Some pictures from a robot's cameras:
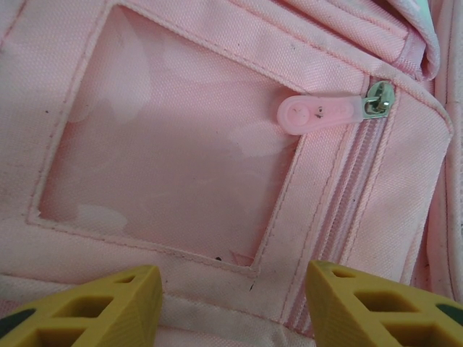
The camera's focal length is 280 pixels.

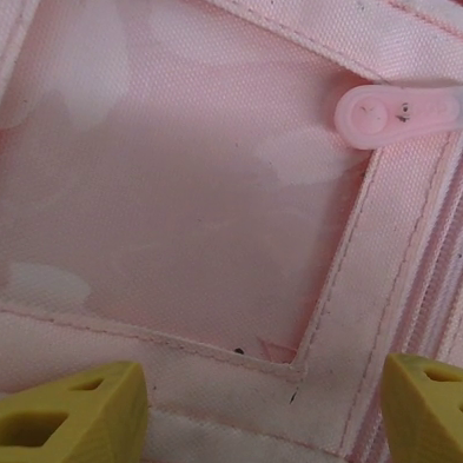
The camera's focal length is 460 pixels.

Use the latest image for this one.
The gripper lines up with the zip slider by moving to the right.
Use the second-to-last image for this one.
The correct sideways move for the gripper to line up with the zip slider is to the right.
